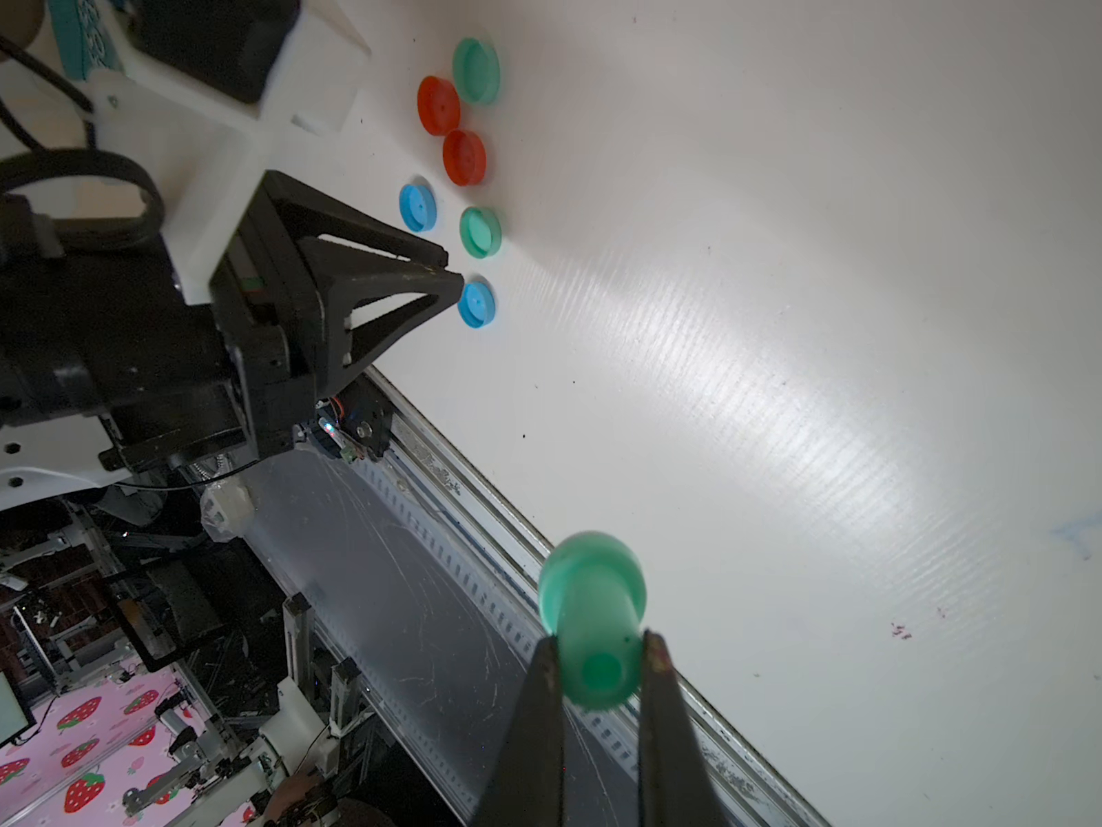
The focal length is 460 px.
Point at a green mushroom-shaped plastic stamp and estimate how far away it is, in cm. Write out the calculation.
Position in the image: (594, 608)
Edge pixels: (592, 531), (592, 711)
Size in the image = 711 − 531 = 180 px
Actual size ≈ 4.1 cm
Depth = focal length × actual size / size in the image = 460 × 4.1 / 180 = 10.5 cm
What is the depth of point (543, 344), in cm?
26.4
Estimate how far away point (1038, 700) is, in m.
0.19
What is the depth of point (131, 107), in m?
0.13
